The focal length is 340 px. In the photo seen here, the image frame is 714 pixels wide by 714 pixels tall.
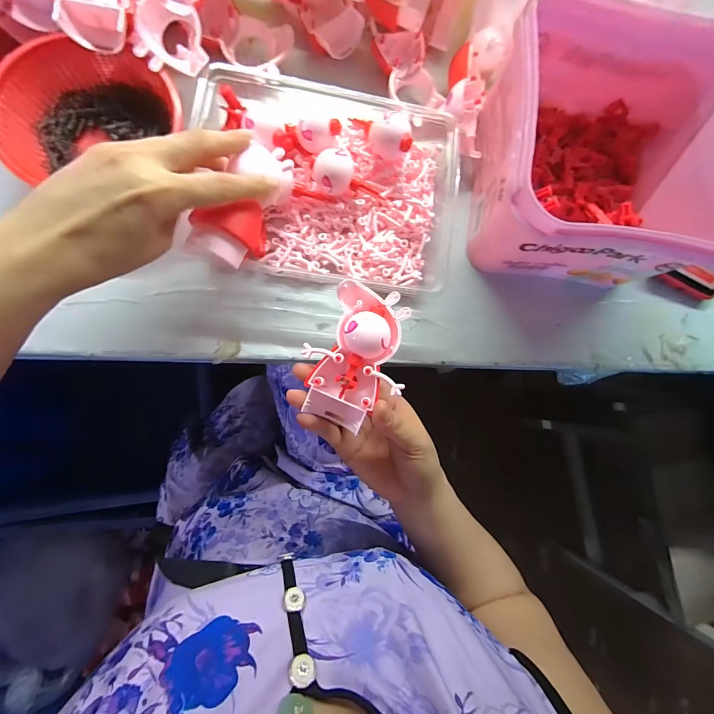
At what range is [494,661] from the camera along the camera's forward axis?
0.230m

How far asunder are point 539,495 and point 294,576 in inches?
42.52

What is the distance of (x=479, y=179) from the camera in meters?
0.333

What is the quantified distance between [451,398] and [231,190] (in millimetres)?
972

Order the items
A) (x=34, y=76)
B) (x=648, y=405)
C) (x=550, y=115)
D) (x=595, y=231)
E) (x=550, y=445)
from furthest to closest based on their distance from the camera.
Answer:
(x=550, y=445) > (x=648, y=405) > (x=550, y=115) > (x=34, y=76) > (x=595, y=231)

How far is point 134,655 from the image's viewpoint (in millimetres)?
214

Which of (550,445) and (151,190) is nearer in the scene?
(151,190)

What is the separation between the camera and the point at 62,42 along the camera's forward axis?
0.905 ft

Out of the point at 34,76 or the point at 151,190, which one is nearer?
the point at 151,190

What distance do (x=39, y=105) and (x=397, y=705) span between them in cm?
51.2

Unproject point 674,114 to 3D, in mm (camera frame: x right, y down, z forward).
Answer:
(300, -229, 324)

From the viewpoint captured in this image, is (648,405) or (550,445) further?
(550,445)

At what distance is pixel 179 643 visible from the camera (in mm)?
220

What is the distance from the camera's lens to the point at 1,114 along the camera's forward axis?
26.6 centimetres

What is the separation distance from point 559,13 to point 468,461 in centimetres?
101.9

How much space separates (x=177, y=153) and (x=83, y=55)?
192 millimetres

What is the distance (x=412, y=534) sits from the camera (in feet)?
1.085

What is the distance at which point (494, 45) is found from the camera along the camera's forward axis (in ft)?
1.084

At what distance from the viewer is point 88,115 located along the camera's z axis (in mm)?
297

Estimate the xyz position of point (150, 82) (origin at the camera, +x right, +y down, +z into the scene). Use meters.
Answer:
(-0.172, -0.229, 0.287)

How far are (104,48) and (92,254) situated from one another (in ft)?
0.694

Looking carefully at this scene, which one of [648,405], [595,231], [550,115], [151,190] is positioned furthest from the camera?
[648,405]

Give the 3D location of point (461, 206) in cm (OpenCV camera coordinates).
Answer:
(10.6, -15.4, 35.1)
